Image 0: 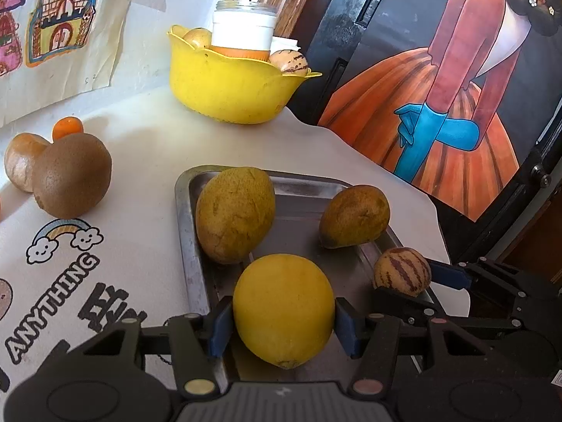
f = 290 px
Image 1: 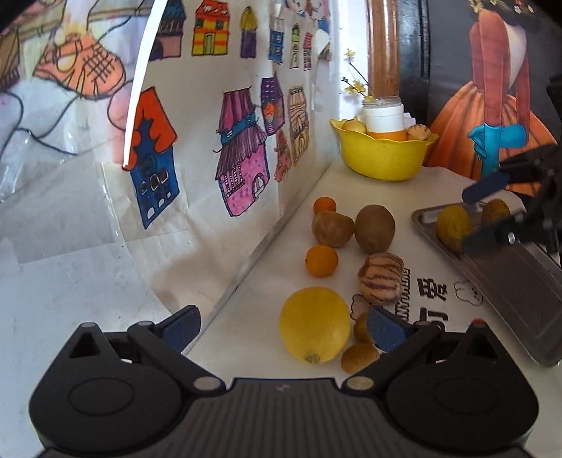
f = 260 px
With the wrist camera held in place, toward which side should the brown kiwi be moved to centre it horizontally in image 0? Right.
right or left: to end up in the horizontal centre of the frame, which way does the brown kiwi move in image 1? Left.
